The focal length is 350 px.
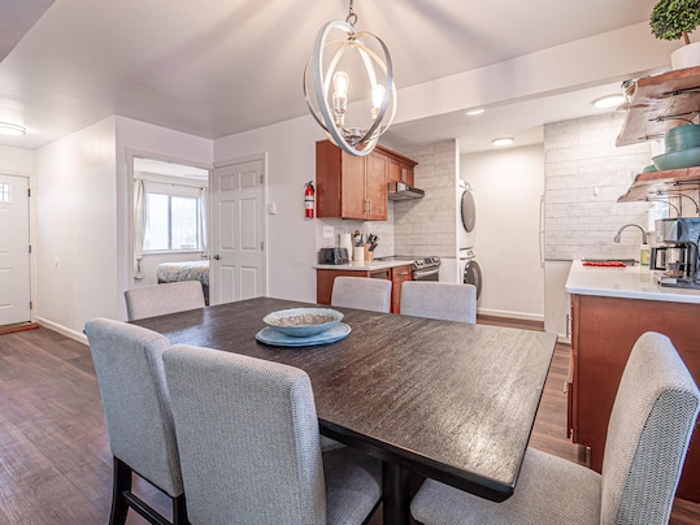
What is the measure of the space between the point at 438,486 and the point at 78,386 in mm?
3209

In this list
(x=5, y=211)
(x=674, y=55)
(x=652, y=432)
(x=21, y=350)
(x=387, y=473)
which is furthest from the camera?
(x=5, y=211)

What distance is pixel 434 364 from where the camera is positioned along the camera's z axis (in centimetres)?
118

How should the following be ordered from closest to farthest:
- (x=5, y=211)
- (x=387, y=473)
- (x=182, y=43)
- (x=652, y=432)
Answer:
1. (x=652, y=432)
2. (x=387, y=473)
3. (x=182, y=43)
4. (x=5, y=211)

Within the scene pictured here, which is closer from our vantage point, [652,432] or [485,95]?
[652,432]

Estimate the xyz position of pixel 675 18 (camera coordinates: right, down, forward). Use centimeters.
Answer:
(146, -109, 147)

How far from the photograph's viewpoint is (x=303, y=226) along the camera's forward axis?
12.2ft

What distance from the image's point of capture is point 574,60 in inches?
88.4

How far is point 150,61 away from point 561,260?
418cm

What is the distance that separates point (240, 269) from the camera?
428cm

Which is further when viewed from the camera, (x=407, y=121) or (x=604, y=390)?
(x=407, y=121)

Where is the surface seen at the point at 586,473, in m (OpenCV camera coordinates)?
(0.71, 0.63, 1.00)

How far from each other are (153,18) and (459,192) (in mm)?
3525

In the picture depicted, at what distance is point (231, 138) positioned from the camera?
4.37m

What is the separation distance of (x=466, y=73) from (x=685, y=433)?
109 inches

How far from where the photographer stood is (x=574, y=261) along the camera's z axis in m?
3.40

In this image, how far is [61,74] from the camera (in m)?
2.86

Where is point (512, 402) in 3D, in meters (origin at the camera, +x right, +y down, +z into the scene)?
(0.43, 0.37, 0.90)

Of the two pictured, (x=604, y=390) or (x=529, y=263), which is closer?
(x=604, y=390)

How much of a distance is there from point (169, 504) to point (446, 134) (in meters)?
4.16

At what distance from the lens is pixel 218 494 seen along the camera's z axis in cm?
89

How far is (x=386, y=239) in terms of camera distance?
484 cm

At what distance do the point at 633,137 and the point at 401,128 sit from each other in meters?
2.14
